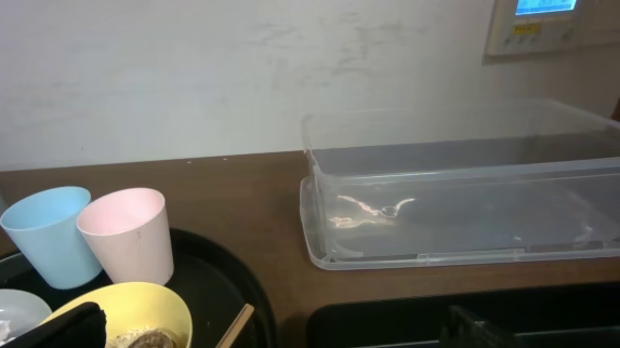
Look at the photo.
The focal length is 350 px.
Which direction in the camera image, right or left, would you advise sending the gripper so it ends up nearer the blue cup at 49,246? left
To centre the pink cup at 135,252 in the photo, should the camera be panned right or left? left
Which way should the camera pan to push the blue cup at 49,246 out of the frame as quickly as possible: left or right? right
